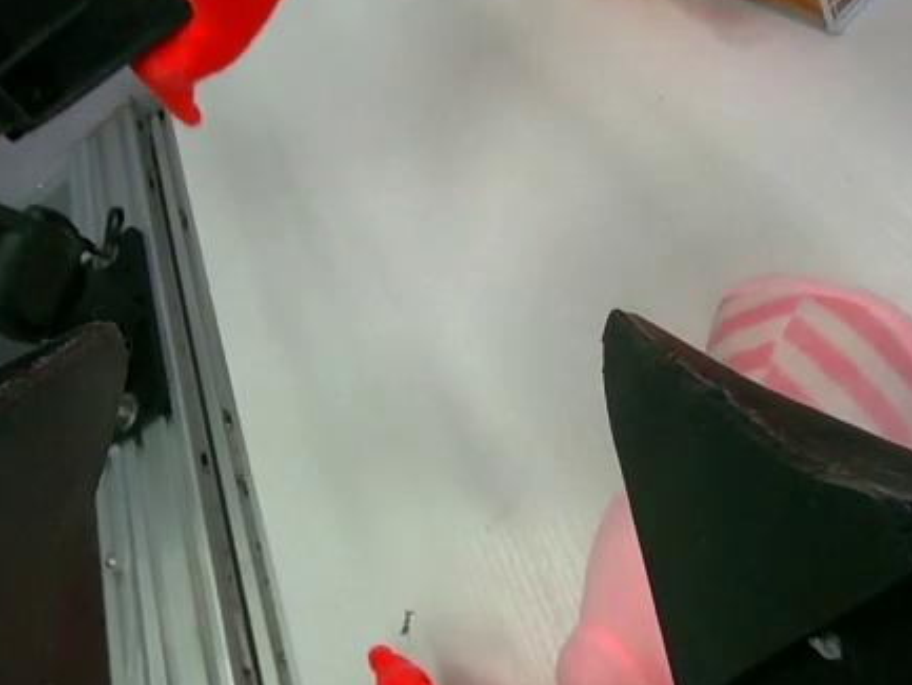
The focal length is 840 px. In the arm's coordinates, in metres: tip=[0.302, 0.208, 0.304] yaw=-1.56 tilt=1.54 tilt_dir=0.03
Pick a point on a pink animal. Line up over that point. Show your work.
Pink animal: at (841, 353)
Going straight down, the gripper lands at: (727, 633)
Gap right in the picture ≈ 0.077 m
Gap up in the picture ≈ 0.071 m
Picture right, in the arm's axes = (cos(yaw), sin(yaw)) = (cos(-1.56), sin(-1.56)) = (0.011, -1.000)
Picture up, in the arm's axes = (-sin(yaw), cos(yaw)) = (1.000, 0.011)
Move = gap right × picture right + gap up × picture up = 0.077 × (0.011, -1.000) + 0.071 × (1.000, 0.011) = (0.072, -0.076) m
New position = tip + move = (0.302, 0.208) + (0.072, -0.076) = (0.374, 0.132) m
Length of the move = √(0.072² + (-0.076)²) = 0.105 m
Lined up to begin with (within 0.02 m)? 0.105 ≥ 0.02, so no
